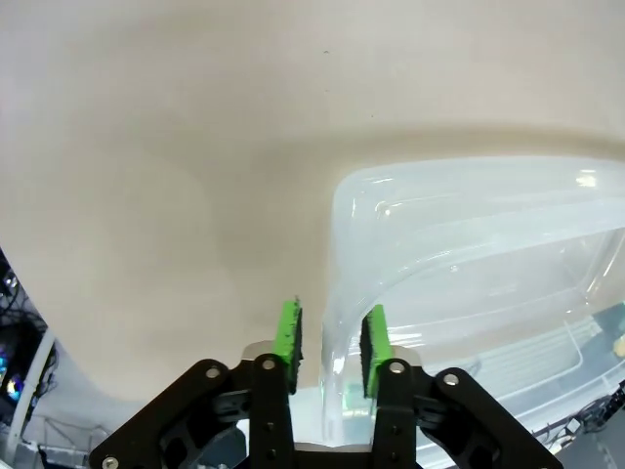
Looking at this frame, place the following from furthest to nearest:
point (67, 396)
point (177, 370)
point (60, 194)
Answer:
1. point (67, 396)
2. point (177, 370)
3. point (60, 194)

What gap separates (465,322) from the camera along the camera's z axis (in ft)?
0.891

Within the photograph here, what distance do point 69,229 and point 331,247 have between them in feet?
0.527

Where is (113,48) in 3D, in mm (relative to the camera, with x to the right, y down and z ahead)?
(-93, -89, 130)

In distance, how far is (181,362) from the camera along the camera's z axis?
0.256 metres

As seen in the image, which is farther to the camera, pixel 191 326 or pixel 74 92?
pixel 191 326

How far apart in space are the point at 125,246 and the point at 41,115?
92 millimetres

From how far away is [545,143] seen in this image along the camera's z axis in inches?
7.30

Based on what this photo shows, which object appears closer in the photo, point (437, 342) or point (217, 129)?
point (217, 129)

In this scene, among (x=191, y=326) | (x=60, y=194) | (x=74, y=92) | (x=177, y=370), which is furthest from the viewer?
(x=177, y=370)

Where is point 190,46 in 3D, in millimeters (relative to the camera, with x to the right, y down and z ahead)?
(-55, -87, 137)

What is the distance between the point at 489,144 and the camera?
18.2 centimetres

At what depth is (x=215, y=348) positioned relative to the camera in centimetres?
25.0

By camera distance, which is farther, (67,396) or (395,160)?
(67,396)

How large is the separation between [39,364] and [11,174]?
150.6 centimetres

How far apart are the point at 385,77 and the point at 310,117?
42 millimetres

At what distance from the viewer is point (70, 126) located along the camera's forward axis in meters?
0.146

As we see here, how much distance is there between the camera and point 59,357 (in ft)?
4.798

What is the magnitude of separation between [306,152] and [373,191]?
44mm

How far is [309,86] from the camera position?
0.155 metres

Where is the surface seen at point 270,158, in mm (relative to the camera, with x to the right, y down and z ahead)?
(-21, -41, 174)

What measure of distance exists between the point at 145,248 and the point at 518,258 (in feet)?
0.852

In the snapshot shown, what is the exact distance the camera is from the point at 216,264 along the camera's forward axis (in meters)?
0.206
